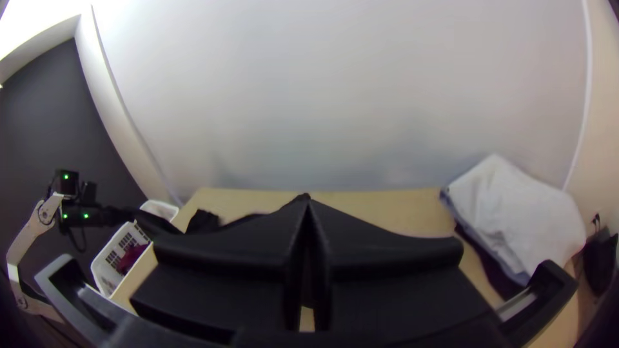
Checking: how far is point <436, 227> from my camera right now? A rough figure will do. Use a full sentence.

Point <436, 227> sits 0.39 m from the camera.

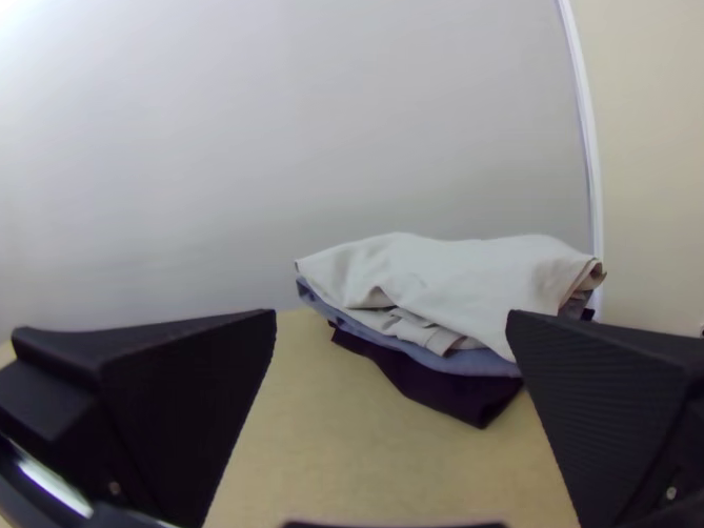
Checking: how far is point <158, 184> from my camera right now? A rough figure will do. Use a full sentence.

Point <158, 184> sits 0.60 m from the camera.

